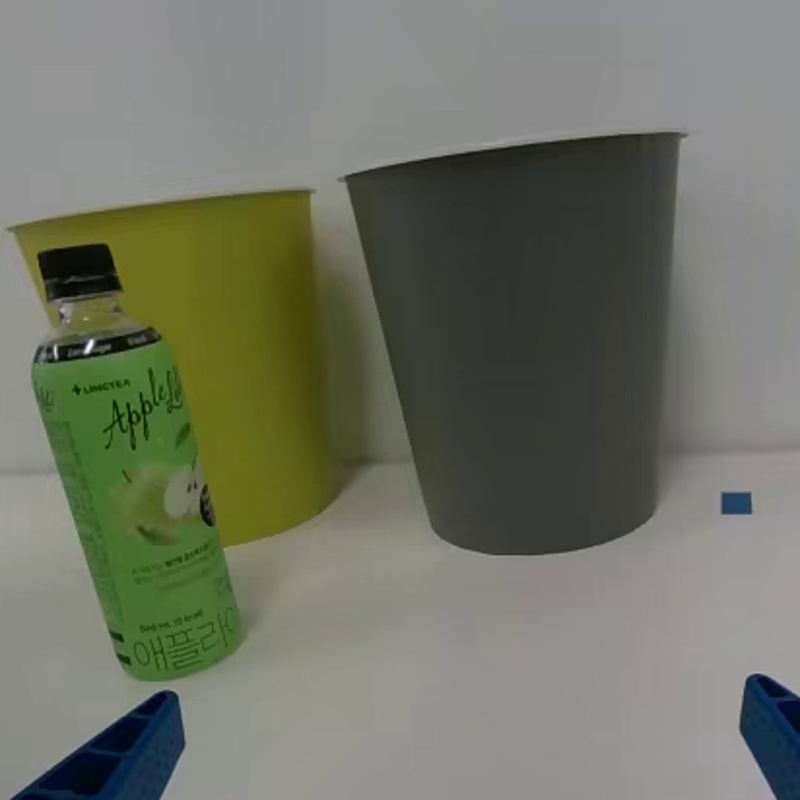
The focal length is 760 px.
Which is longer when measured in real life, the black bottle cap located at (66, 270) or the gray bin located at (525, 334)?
The gray bin.
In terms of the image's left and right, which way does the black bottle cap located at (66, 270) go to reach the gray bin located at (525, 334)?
Right.
